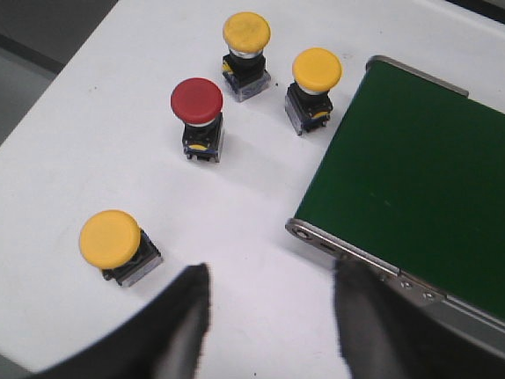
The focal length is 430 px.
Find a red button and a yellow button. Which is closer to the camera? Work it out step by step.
Red button: at (195, 98), depth: about 31.7 cm
Yellow button: at (109, 236), depth: about 27.9 cm
Depths: 27.9 < 31.7
Closer to the camera: yellow button
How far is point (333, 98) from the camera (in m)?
0.411
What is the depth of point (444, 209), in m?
0.305
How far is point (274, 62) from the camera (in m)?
0.424
